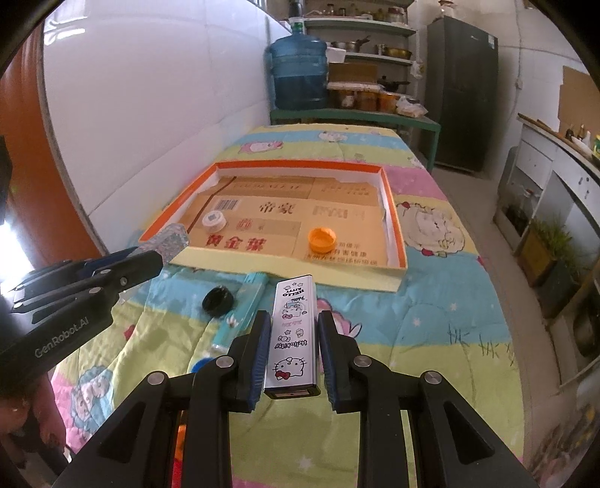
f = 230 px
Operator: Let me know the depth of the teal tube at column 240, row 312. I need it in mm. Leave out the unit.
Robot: 191
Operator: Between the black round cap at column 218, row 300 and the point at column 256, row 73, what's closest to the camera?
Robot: black round cap at column 218, row 300
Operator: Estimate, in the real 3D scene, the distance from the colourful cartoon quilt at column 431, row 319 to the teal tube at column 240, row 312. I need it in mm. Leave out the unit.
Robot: 174
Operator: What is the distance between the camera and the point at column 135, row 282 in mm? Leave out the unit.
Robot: 120
